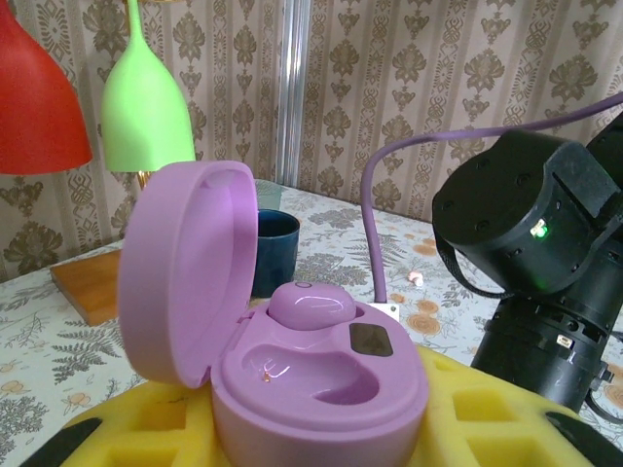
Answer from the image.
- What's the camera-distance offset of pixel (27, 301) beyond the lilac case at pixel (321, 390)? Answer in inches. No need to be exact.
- 14 inches.
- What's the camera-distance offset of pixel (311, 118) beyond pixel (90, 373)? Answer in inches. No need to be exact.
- 21 inches.
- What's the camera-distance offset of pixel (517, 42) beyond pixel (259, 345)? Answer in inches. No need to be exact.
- 23 inches.
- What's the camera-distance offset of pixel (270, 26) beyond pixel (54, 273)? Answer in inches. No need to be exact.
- 13 inches.
